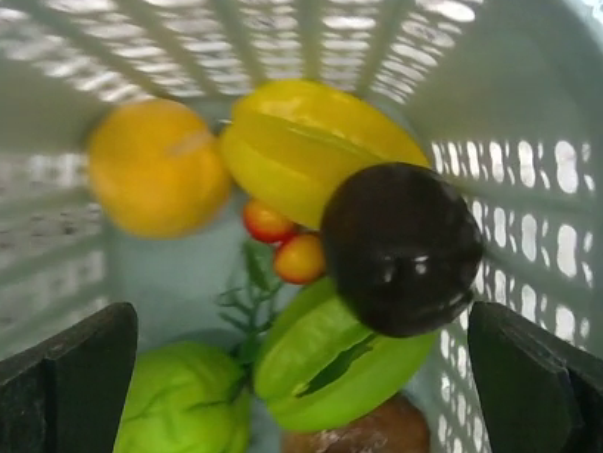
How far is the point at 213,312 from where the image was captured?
0.946 feet

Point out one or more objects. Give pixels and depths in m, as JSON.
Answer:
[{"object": "dark round fruit", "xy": [403, 247], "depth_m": 0.189}, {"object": "green round fruit", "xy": [186, 418], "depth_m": 0.236}]

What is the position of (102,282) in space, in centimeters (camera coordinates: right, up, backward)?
(-9.2, -2.6, -27.3)

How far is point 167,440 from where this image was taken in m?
0.23

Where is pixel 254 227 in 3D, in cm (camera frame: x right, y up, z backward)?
(-2.1, -0.1, -26.5)

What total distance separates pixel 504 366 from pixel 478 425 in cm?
12.7

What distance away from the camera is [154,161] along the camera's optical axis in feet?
0.75

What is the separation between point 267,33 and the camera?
17.1 centimetres

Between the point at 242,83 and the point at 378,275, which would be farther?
the point at 242,83

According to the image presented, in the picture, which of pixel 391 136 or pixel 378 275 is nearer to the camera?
pixel 378 275

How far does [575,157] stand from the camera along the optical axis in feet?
0.46

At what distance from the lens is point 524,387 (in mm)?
106

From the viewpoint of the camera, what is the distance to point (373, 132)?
0.24m

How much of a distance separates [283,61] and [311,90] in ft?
0.11

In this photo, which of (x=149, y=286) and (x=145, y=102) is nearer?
(x=145, y=102)

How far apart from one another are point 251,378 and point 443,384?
0.09 metres

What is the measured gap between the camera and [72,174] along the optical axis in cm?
24.0

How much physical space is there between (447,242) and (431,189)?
20mm
